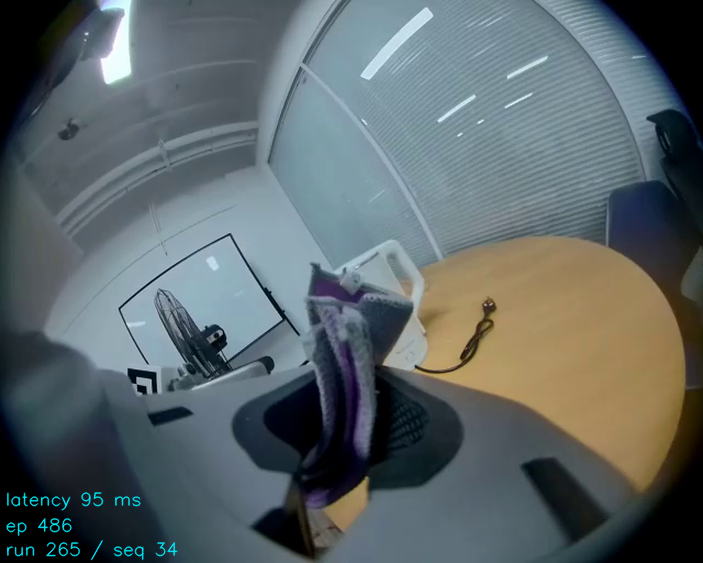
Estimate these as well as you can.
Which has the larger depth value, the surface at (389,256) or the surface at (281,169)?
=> the surface at (281,169)
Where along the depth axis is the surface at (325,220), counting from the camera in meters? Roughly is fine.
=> roughly 1.4 m
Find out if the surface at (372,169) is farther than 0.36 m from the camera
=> yes
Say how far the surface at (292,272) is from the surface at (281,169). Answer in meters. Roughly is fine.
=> roughly 1.0 m
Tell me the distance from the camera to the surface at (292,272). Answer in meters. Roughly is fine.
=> roughly 1.5 m
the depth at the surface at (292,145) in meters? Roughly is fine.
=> roughly 1.1 m
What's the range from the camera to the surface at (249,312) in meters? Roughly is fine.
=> roughly 1.2 m
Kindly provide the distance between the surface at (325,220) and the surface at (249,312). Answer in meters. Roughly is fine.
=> roughly 1.0 m
